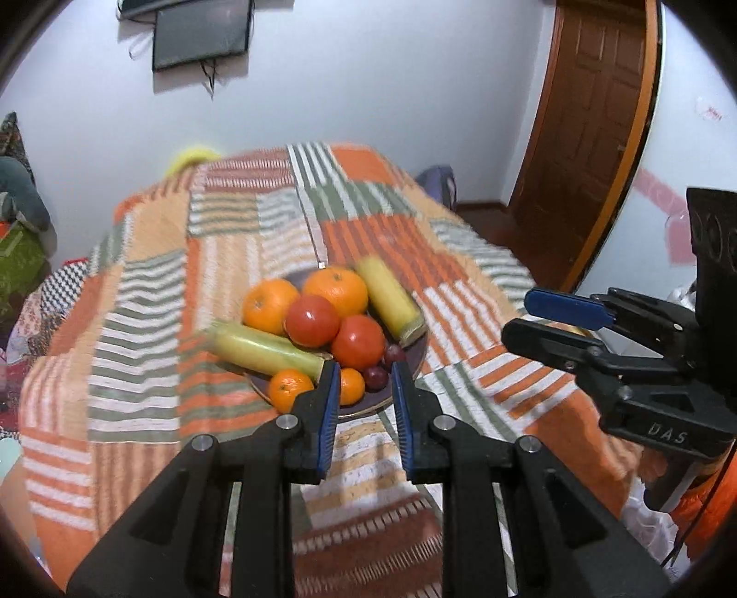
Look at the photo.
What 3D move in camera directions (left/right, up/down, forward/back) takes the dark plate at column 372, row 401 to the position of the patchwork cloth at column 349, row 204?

Left 1.5 inches, up 9.8 inches, forward 9.5 inches

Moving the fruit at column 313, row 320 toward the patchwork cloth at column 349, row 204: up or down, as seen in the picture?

Up

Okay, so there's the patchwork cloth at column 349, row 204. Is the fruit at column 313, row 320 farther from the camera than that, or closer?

Closer

